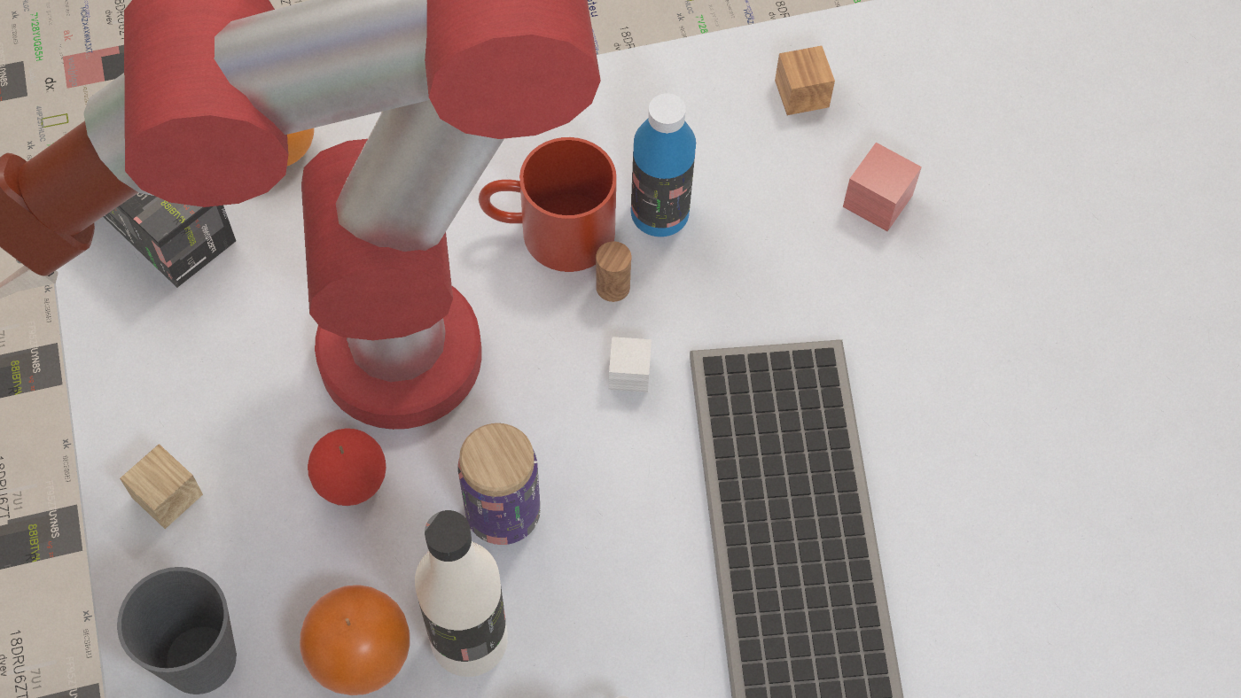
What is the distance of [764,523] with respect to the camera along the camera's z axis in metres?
1.35

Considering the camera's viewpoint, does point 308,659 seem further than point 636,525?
No

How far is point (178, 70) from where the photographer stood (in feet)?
3.50

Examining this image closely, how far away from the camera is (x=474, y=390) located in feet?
4.65

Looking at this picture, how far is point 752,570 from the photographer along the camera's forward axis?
1.33 metres

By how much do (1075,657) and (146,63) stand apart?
819mm

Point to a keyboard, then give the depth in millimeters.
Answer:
(792,524), 1352 millimeters

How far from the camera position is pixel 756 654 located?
129.9cm

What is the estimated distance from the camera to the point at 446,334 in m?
1.40

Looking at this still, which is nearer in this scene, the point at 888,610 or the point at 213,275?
the point at 888,610

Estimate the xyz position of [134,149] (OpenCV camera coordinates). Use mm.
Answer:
(-308, -127, 1071)

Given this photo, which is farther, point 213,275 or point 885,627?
point 213,275

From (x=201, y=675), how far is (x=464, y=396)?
1.037ft

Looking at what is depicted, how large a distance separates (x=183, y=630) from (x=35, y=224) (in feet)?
1.13

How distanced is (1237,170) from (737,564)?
608 millimetres

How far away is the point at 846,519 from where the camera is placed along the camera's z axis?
1352mm

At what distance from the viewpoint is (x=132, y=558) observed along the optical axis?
134.5cm

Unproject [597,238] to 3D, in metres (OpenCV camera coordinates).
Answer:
(-0.019, -0.094, 1.440)
